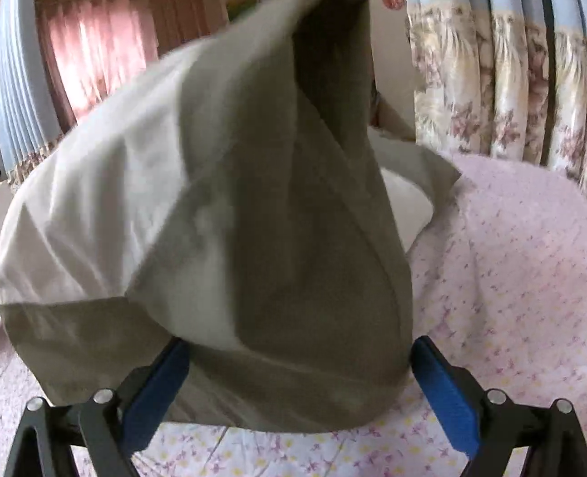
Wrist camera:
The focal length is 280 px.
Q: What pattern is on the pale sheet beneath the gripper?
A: Small flowers
Q: What is the true 3D distance from pixel 241,393 to pixel 511,231 in centimeters? Tell me briefly.
A: Estimated: 25.0 centimetres.
Q: What depth does the camera see the flowered bed at 525,277 at in centimeters? Tell me briefly.
A: Close to 15.5 centimetres.
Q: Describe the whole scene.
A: A large two-tone cloth, grey-green and off-white, is bunched up in front of the camera, with black and blue gripper fingers at either side of it. Below and behind it is a bed with a pale printed sheet. Curtains hang in the background, some of them patterned and one pinkish with light coming through.
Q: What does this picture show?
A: A two-fingered gripper is at a large piece of grey-green and off-white fabric over a bed.
